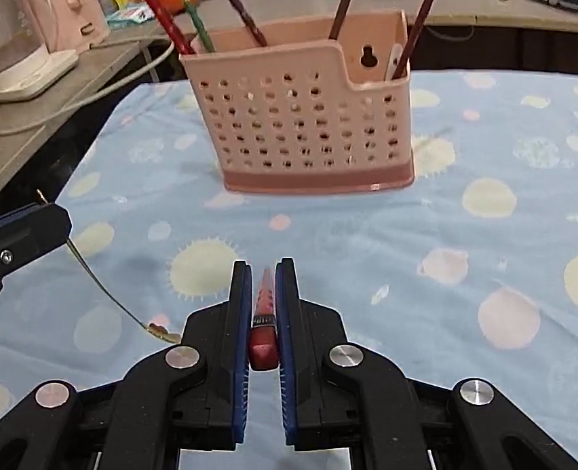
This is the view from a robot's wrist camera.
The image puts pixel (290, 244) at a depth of 0.354 metres.
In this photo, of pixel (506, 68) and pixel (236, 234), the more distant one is pixel (506, 68).
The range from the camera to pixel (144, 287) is 0.349 metres.
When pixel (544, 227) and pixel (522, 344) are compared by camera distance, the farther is pixel (544, 227).
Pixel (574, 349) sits 0.233 metres from the camera.
